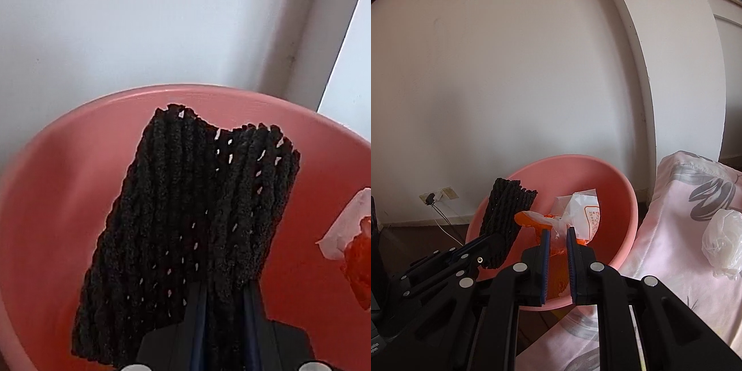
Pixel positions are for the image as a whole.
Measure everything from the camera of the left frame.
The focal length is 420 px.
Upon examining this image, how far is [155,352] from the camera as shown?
0.092 metres

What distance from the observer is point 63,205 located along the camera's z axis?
21.8 cm

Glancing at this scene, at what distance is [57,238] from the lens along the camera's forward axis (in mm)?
214

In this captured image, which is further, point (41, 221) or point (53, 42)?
point (53, 42)

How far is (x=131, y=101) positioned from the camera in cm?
23.4

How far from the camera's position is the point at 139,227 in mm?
134

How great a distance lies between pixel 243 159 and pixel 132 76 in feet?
1.594

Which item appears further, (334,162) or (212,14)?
(212,14)

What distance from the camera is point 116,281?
0.128m

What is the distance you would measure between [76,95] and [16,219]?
0.454 meters

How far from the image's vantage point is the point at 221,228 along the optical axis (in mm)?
128

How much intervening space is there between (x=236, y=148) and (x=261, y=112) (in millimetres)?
125

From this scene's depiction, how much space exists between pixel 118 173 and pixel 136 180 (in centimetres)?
11.5

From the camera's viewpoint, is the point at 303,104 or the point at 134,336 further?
the point at 303,104

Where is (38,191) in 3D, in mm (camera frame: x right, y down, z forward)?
(-70, 3, 192)

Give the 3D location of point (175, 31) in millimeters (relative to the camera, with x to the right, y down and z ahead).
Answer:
(-17, -211, 556)

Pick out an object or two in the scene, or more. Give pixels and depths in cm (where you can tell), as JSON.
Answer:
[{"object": "black foam net sleeve", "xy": [187, 245]}, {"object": "pink basin", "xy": [38, 204], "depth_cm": 19.3}]

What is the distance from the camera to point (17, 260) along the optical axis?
0.166 metres
